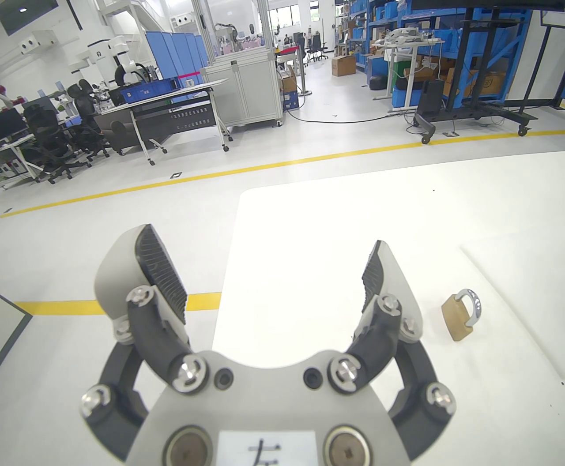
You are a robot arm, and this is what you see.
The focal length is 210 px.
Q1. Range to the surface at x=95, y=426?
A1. Maybe 5.4 centimetres.

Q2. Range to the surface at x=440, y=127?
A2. Maybe 213.4 centimetres.

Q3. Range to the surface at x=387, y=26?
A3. Maybe 305.5 centimetres.

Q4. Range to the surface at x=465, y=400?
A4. Maybe 19.5 centimetres.

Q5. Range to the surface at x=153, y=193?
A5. Maybe 215.0 centimetres.

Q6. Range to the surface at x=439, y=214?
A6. Maybe 36.6 centimetres.

